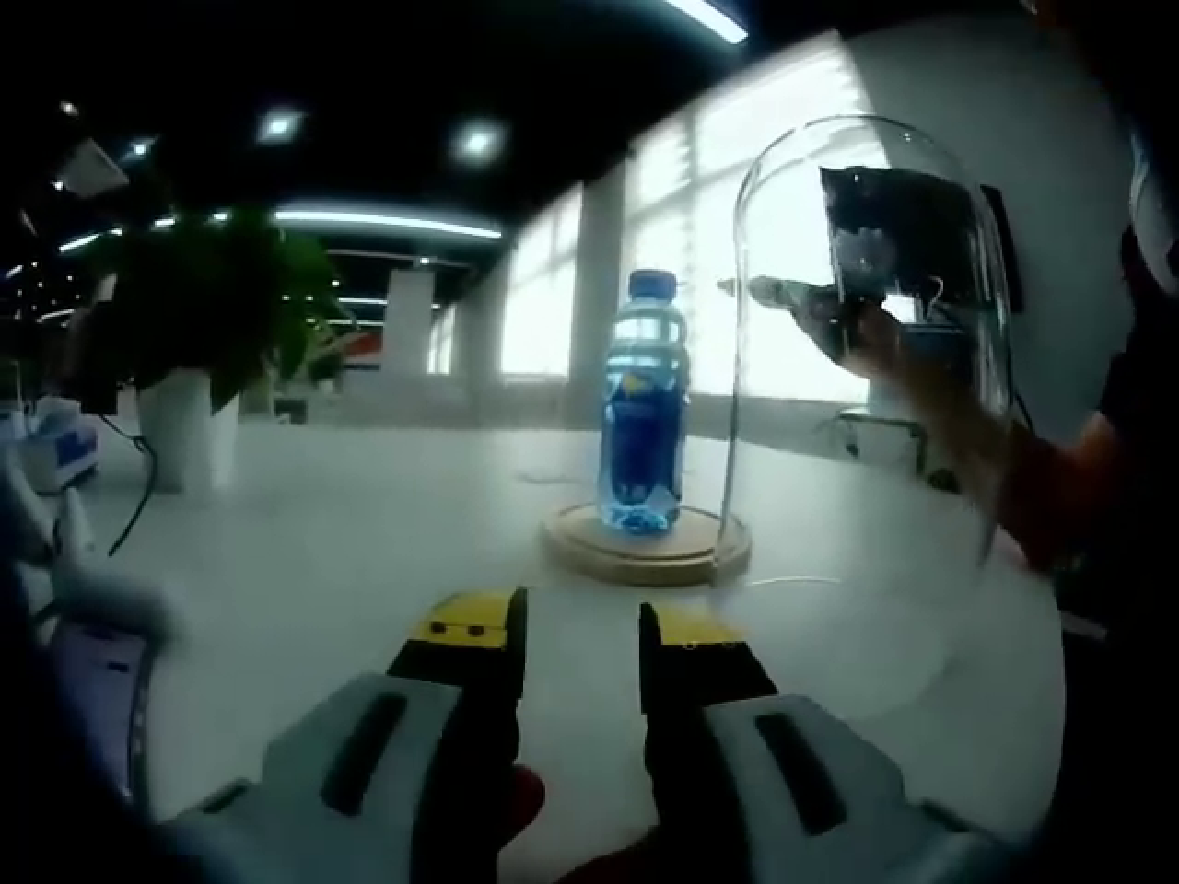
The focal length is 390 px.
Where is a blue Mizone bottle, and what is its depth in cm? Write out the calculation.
Pixel: (645, 409)
Opposite edges: (605, 399), (686, 404)
Size in pixels = √((686 − 605)² + (404 − 399)²) = 81 px
True size ≈ 6.4 cm
Depth = focal length × true size ÷ size in pixels = 390 × 6.4 ÷ 81 = 30.8 cm
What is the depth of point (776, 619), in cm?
19.6
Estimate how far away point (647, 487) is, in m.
0.301
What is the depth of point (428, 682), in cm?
6.2
